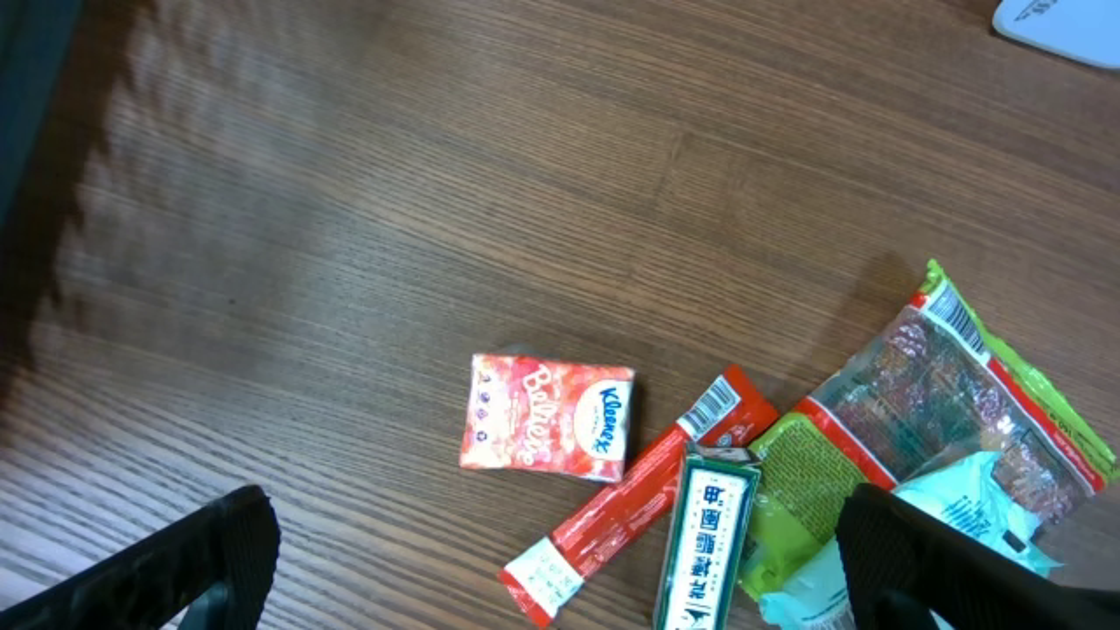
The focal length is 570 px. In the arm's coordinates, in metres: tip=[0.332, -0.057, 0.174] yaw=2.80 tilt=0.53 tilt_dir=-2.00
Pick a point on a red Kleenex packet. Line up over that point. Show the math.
Red Kleenex packet: at (546, 415)
Where the gripper would land: (540, 417)
Gap right in the image ~ 0.003 m
Gap up in the image ~ 0.001 m
Image right, in the arm's axes = (cos(yaw), sin(yaw)) = (cos(2.80), sin(2.80)) = (-0.942, 0.335)
Image up, in the arm's axes = (-sin(yaw), cos(yaw)) = (-0.335, -0.942)
Move = gap right * image right + gap up * image up = 0.003 * (-0.942, 0.335) + 0.001 * (-0.335, -0.942) = (-0.003, 0.000) m
Target = tip + move = (0.332, -0.057) + (-0.003, 0.000) = (0.329, -0.057) m
Length of the move = sqrt((-0.003)**2 + 0.000**2) = 0.003 m
Lined up before moving (within 0.02 m)? 0.003 < 0.02, so yes
